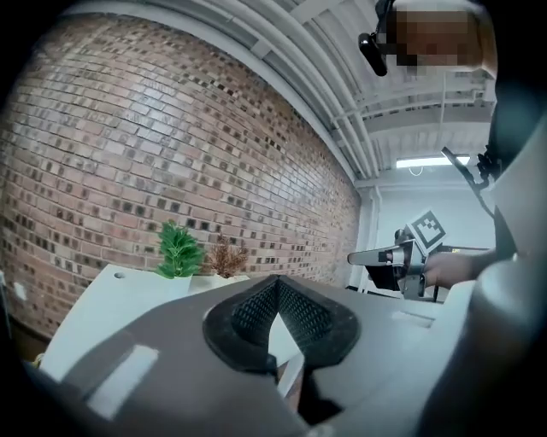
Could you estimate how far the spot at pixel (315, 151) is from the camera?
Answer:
1.386 meters
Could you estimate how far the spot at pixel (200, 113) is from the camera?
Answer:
0.564 meters
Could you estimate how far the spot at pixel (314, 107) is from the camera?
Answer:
1.471 meters
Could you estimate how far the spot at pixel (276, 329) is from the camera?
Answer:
0.367 meters
